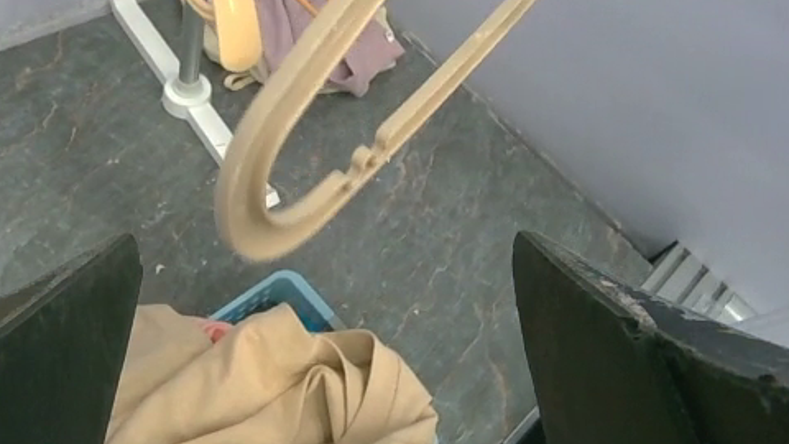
Depth-wise, along the approach, the fabric at (278,438) lies in front of the fingers by 0.049 meters.
Relative to the jaws, the side-to-side position of the fabric at (278,438) is 0.034 meters left.
